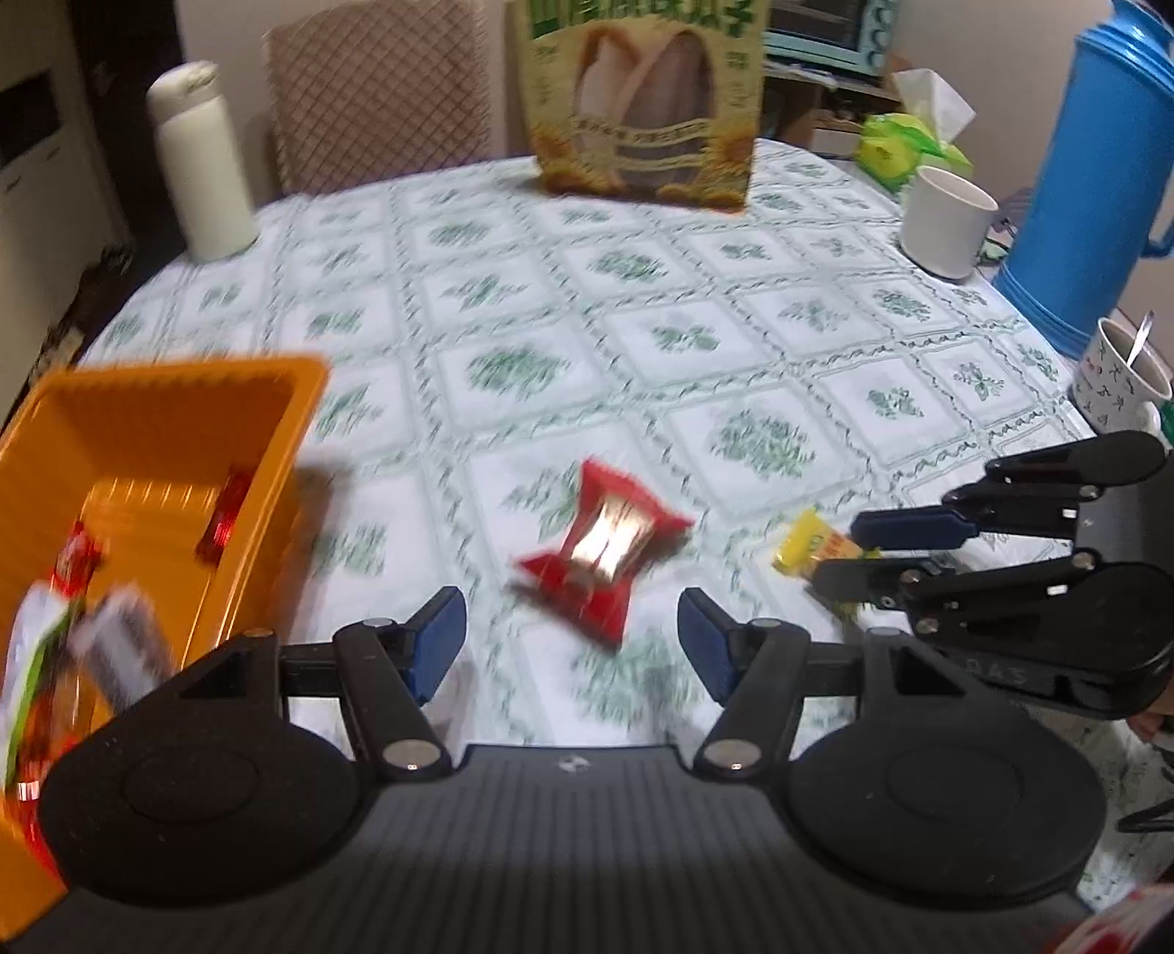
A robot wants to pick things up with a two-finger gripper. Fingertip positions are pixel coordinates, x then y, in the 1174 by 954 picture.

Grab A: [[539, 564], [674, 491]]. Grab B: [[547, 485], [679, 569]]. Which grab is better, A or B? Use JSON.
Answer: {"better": "B", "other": "finger_hits_object"}

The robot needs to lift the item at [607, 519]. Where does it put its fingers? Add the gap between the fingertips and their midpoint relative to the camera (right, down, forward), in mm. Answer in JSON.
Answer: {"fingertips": [[546, 515], [667, 578]], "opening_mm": 55, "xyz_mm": [13, 32, 214]}

